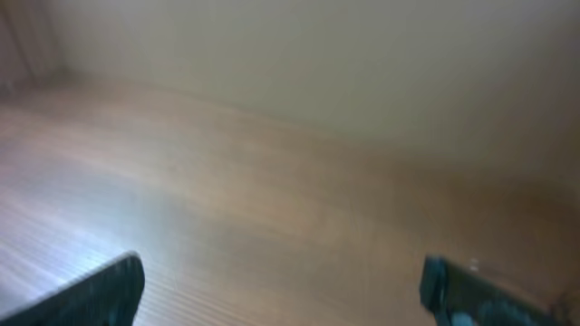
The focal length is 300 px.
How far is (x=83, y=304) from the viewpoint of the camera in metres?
0.067

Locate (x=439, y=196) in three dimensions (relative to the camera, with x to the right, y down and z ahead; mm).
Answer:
(347, 79, 664)

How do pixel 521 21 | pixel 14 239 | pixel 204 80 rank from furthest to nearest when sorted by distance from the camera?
1. pixel 204 80
2. pixel 521 21
3. pixel 14 239

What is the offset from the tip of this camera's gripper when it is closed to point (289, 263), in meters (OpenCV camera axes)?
(0.004, 0.135, 0.393)

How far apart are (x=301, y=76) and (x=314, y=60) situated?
0.185 feet

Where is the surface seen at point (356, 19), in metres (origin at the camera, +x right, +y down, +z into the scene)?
(0.158, -0.325, 0.666)

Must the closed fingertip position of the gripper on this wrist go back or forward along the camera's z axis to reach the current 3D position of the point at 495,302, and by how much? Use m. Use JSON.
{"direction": "back", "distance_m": 0.030}

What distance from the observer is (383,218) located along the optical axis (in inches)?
23.40

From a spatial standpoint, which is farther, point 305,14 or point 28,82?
point 28,82

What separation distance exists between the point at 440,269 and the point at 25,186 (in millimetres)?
731

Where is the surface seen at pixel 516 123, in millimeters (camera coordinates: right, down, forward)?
(536, -90, 681)

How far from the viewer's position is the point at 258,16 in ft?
2.403

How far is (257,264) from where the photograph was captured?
0.482m

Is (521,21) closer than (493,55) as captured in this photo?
Yes

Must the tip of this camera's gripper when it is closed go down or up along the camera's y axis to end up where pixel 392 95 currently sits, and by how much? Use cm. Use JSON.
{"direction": "up", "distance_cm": 20.2}

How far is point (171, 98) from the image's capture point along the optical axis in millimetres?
910

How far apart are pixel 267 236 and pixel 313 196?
14.3cm

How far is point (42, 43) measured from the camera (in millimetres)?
935

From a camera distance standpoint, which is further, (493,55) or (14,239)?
(493,55)

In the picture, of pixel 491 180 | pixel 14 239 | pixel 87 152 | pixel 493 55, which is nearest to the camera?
pixel 14 239

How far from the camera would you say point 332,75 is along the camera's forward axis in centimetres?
75.6

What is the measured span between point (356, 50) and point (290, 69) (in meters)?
0.178

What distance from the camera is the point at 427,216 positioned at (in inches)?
23.98

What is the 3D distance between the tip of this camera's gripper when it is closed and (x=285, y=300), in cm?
38.5

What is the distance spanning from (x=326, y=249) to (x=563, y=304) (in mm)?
392

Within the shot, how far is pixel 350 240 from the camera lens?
1.775ft

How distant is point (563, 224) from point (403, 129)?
0.393 m
